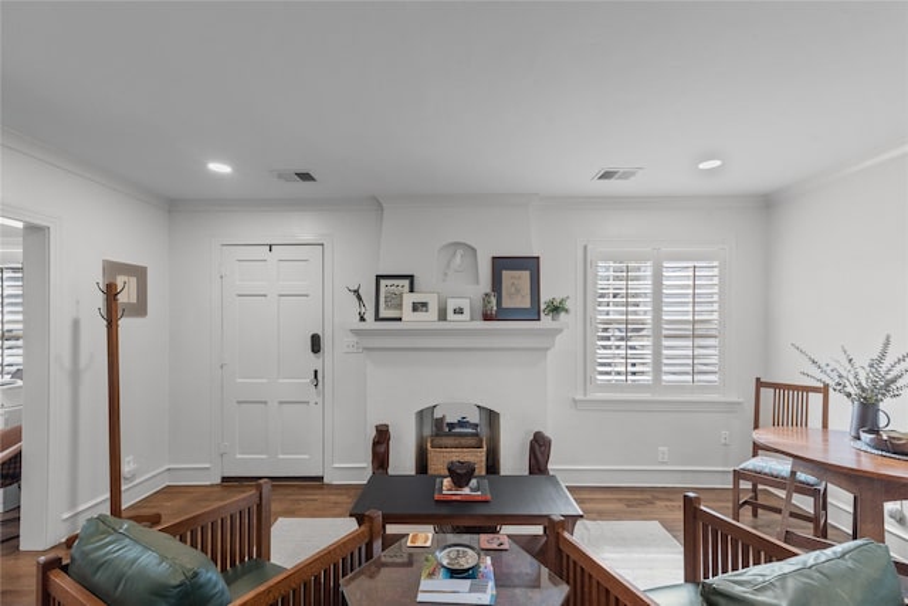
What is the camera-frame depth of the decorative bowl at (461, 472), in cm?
235.5
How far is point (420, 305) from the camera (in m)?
3.582
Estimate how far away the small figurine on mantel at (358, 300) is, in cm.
373.0
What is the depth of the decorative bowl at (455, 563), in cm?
156.2
